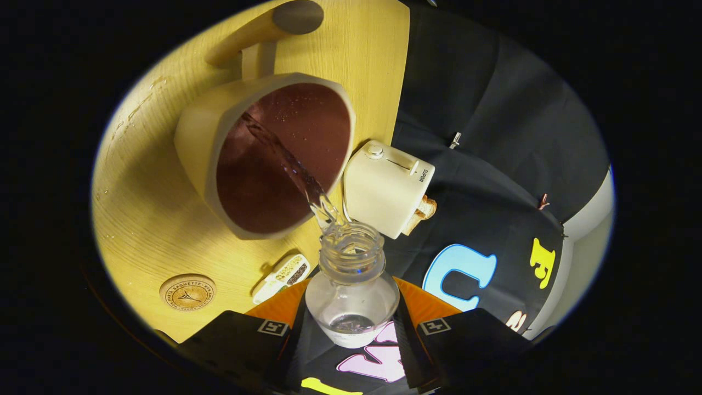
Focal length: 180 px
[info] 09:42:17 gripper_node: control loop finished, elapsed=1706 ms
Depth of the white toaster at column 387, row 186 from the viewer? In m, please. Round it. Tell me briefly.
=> It's about 0.31m away.
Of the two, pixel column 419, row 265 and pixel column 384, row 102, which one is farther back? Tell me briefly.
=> The more distant is pixel column 419, row 265.
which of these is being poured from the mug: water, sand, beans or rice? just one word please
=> water
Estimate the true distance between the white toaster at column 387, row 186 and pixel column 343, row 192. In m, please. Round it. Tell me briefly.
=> Around 0.13m, point to point.
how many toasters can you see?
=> there's one toaster.
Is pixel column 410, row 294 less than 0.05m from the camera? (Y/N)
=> N
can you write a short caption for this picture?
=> a gripper holds a clear bottle while liquid is poured into it from a mug.
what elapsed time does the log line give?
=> 1706 ms
